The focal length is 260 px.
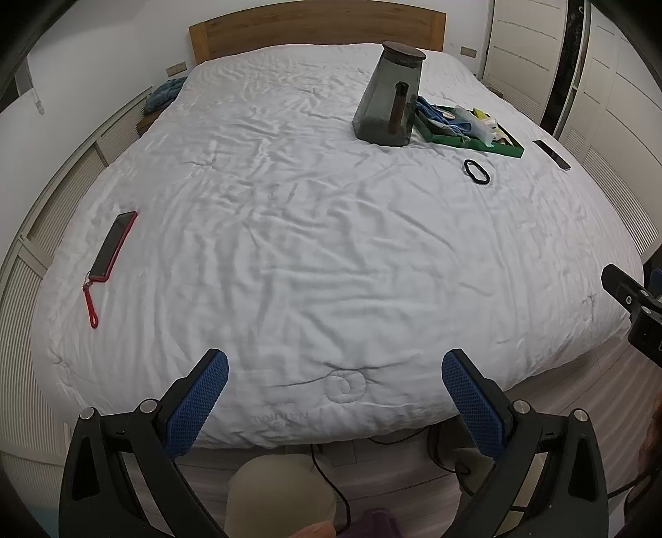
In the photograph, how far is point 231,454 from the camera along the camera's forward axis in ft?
2.11

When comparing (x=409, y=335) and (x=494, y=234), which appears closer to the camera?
(x=409, y=335)

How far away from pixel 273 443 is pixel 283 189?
39.0 cm

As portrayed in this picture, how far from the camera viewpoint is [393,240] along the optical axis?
0.33m

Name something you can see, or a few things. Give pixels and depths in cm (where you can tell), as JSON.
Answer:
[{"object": "black phone", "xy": [552, 154]}, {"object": "lid", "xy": [404, 50]}, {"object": "strap", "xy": [90, 306]}, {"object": "black hair tie", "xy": [476, 170]}, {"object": "green tray", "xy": [471, 144], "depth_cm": 47.2}]

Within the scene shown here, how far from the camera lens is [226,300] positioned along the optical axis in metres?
0.30

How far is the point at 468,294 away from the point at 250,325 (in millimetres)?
271

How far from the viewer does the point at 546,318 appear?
27.7 cm

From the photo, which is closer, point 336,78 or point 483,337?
point 483,337

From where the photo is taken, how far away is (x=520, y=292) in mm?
294

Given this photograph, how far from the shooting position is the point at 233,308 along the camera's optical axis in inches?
11.47

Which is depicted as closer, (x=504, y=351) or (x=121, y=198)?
(x=504, y=351)

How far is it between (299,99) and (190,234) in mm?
573

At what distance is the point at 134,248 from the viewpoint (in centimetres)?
34.8

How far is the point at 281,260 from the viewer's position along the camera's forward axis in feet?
1.06

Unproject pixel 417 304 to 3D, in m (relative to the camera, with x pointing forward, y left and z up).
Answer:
(0.291, -0.102, -0.028)

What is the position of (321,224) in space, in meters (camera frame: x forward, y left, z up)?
(0.352, 0.013, 0.079)

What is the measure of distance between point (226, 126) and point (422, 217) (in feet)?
1.87
